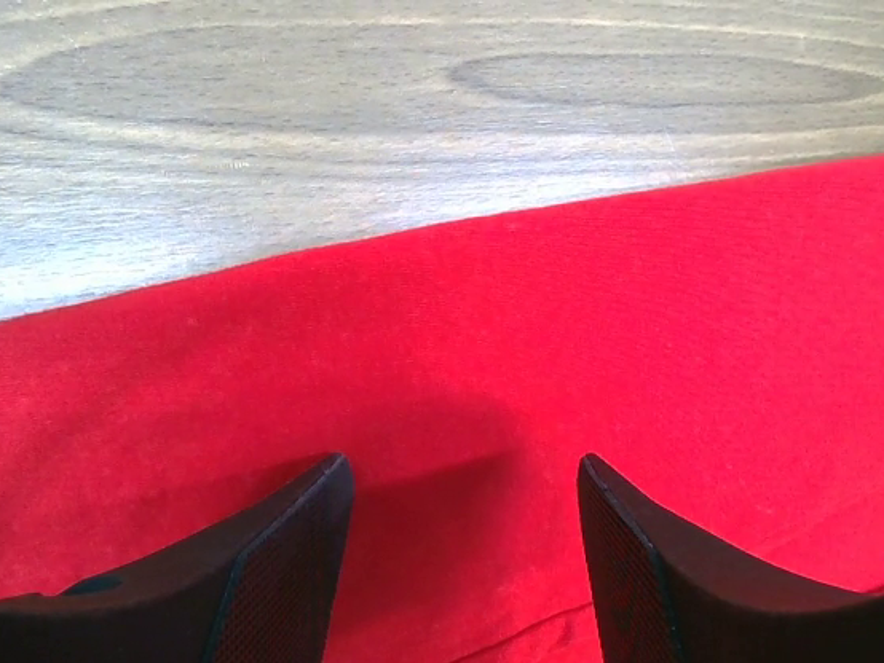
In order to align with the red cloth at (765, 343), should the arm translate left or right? right
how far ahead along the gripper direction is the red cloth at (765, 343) 5.8 centimeters
